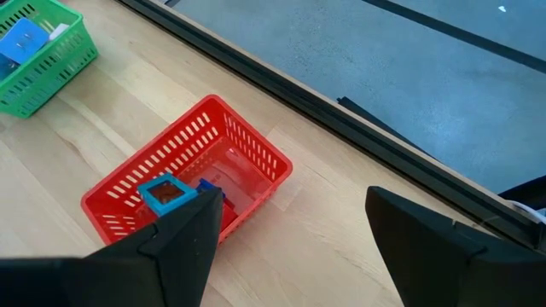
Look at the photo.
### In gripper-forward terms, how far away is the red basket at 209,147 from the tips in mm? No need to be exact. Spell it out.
one hundred eighty-nine millimetres

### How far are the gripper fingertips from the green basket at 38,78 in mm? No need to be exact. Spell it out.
three hundred seventy-six millimetres

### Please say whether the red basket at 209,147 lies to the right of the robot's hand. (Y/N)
N

